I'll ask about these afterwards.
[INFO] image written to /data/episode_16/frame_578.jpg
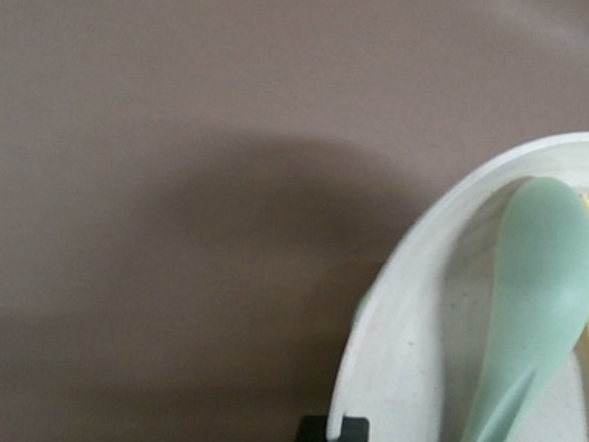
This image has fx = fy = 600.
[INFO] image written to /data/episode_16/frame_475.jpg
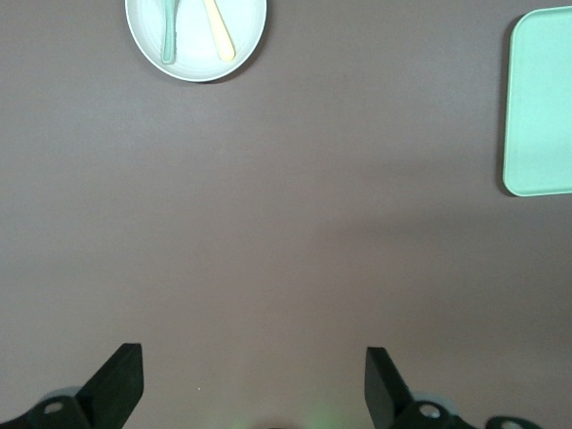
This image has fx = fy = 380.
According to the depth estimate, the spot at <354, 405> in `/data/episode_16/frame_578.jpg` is 0.18 m from the camera.
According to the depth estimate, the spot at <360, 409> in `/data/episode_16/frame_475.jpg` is 0.69 m from the camera.
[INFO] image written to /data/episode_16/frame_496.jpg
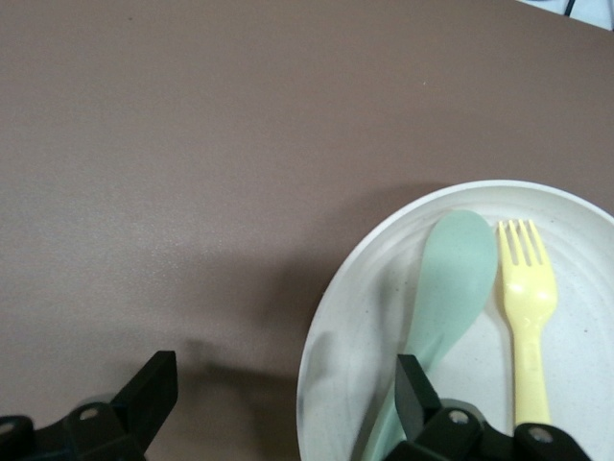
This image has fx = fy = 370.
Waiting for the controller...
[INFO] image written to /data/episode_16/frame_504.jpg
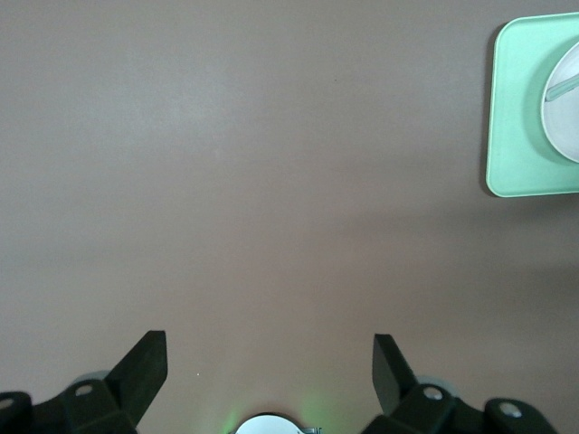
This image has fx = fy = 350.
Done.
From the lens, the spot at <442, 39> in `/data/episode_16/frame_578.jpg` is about 0.31 m away.
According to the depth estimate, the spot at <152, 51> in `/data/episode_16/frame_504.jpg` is 0.54 m from the camera.
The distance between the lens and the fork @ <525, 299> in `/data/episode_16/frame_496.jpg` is 0.18 m.
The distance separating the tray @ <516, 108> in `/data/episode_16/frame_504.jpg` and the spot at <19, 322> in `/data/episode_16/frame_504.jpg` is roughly 0.96 m.
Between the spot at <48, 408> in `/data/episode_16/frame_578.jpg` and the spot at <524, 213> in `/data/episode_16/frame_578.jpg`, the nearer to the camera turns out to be the spot at <524, 213> in `/data/episode_16/frame_578.jpg`.
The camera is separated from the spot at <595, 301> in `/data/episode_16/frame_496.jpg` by 0.20 m.
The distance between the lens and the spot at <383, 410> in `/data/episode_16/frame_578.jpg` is 0.18 m.
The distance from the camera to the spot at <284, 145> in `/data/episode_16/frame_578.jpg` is 0.29 m.
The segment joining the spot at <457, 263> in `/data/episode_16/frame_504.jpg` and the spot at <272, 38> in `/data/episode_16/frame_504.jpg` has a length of 0.48 m.
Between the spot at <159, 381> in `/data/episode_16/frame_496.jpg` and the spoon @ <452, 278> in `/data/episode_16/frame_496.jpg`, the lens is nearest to the spot at <159, 381> in `/data/episode_16/frame_496.jpg`.
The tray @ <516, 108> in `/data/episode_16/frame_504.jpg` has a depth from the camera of 0.54 m.
